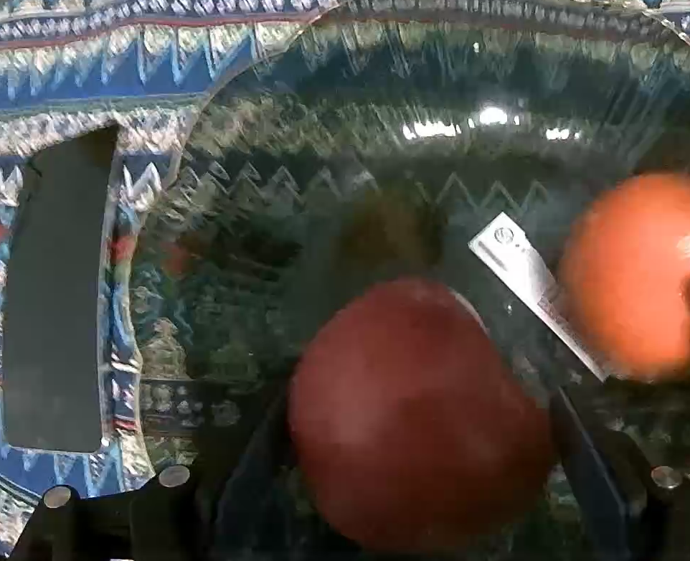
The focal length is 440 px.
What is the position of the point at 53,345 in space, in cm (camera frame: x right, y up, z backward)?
(-13.8, -3.0, -17.2)

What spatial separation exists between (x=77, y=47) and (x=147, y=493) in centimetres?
26.1

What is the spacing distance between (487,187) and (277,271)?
0.292 feet

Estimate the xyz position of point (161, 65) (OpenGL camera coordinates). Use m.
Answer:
(-0.103, 0.112, -0.202)

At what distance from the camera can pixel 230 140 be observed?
157mm

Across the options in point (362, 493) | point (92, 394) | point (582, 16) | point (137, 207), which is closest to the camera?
point (362, 493)

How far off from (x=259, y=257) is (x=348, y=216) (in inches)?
1.52

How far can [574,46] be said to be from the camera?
5.67 inches

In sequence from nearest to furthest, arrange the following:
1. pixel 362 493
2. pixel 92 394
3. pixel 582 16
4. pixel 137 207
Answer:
pixel 362 493 → pixel 582 16 → pixel 92 394 → pixel 137 207

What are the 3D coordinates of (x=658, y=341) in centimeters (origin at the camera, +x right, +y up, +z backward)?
(8.8, -1.8, -10.1)

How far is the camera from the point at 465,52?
0.155 m

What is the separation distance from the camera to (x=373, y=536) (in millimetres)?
83

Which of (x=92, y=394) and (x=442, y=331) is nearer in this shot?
(x=442, y=331)

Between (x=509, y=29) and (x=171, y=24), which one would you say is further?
(x=171, y=24)

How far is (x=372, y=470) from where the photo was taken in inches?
3.15

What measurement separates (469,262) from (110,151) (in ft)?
0.586

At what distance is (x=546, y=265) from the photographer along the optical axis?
0.154m

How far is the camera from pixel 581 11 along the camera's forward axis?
0.133 meters

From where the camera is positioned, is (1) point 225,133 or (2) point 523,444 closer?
(2) point 523,444

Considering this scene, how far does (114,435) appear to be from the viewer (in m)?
0.160

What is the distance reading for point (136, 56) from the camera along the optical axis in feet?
0.665

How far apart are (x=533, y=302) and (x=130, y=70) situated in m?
0.233

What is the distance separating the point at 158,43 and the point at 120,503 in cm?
22.4
